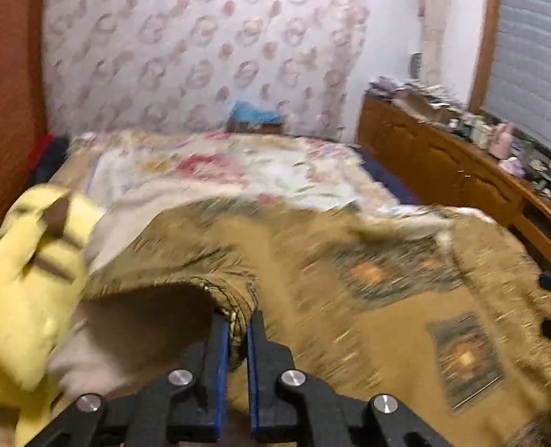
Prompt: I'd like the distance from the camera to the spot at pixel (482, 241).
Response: approximately 42.7 centimetres

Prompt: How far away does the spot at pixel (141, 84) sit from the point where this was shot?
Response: approximately 165.6 centimetres

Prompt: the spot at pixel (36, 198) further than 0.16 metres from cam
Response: yes

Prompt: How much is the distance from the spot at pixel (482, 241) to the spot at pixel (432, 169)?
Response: approximately 140.9 centimetres

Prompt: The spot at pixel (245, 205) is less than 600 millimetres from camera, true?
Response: yes

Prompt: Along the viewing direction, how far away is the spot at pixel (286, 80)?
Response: approximately 195.7 centimetres

